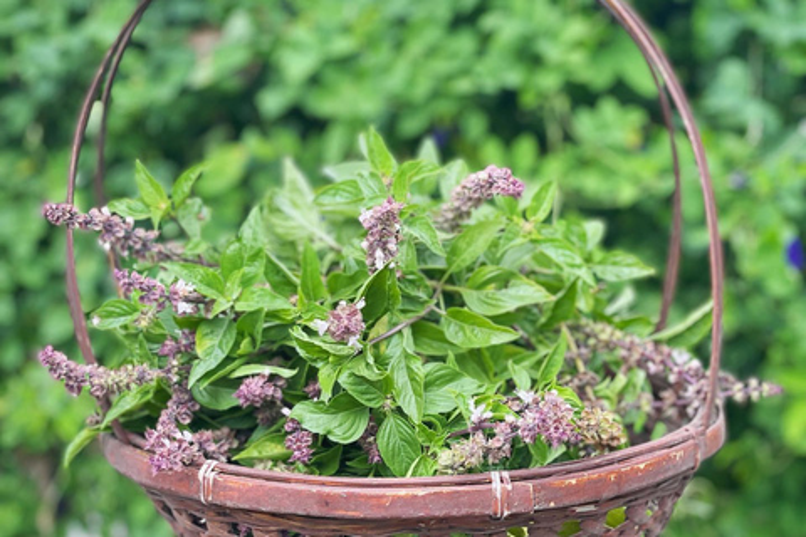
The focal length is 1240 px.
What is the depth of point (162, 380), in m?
0.623
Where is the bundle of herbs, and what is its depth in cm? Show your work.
Pixel: (378, 328)
Edges: (46, 348), (776, 388)
Size in the image = √((776 - 46)² + (388 - 348)²) = 731 px
True size ≈ 37.0 cm
Distance from the camera = focal length × true size / size in the image = 1240 × 37.0 / 731 = 62.8 cm
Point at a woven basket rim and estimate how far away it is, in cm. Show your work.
Pixel: (429, 490)
Edges: (126, 475), (721, 445)
Size in the image = √((721 - 126)² + (475 - 445)²) = 596 px
True size ≈ 27.1 cm
Distance from the camera = focal length × true size / size in the image = 1240 × 27.1 / 596 = 56.4 cm
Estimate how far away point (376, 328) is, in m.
0.622
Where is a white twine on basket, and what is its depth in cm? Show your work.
Pixel: (501, 494)
Edges: (501, 472), (501, 519)
Size in the image = 519 - 472 = 47 px
True size ≈ 2.1 cm
Distance from the camera = focal length × true size / size in the image = 1240 × 2.1 / 47 = 55.4 cm
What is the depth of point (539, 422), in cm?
56.1
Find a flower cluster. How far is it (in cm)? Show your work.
Pixel: (665, 373)
Edges: (575, 338), (778, 393)
Size in the image = √((778 - 575)² + (393 - 338)²) = 210 px
True size ≈ 11.7 cm
Distance from the camera = focal length × true size / size in the image = 1240 × 11.7 / 210 = 69.1 cm
